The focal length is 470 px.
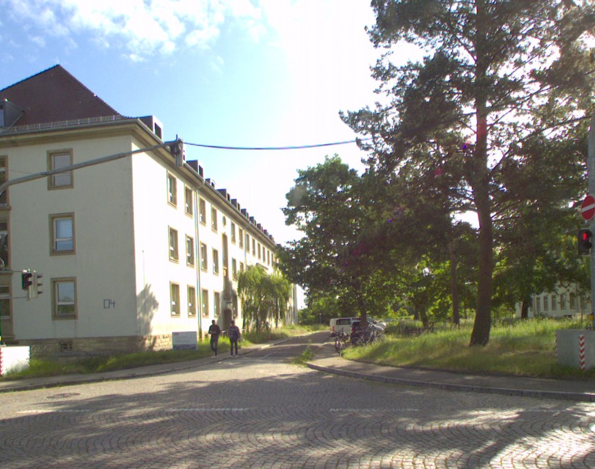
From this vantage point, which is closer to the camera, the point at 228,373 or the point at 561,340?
the point at 561,340

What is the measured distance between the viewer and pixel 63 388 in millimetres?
12080

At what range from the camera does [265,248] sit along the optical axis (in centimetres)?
6009

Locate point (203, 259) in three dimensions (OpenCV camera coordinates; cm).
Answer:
(-727, 196, 3612)

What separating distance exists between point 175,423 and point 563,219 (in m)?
17.9

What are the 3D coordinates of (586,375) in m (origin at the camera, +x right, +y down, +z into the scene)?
(6.44, 3.11, 10.12)

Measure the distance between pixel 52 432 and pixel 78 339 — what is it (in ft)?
64.3

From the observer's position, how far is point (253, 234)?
5355 cm

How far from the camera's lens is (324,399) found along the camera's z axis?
8.64m

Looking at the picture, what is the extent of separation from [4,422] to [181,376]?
22.6 ft

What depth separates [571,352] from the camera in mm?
10822

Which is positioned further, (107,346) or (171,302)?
(171,302)

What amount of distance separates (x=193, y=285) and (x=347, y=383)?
76.0 ft

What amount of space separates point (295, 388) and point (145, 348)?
16258 millimetres

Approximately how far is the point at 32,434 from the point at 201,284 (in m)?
28.3

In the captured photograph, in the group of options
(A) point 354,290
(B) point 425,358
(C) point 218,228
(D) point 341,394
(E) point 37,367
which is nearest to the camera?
(D) point 341,394

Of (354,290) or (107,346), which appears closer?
(107,346)

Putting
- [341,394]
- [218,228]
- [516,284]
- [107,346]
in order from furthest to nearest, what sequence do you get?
[516,284], [218,228], [107,346], [341,394]

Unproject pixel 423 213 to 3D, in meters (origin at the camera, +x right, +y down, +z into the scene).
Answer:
(4.05, -0.59, 15.41)

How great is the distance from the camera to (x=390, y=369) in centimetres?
1343

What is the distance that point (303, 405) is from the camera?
8095mm

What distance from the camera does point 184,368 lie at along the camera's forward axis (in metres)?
17.6

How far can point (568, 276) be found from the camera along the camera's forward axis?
16.2 meters
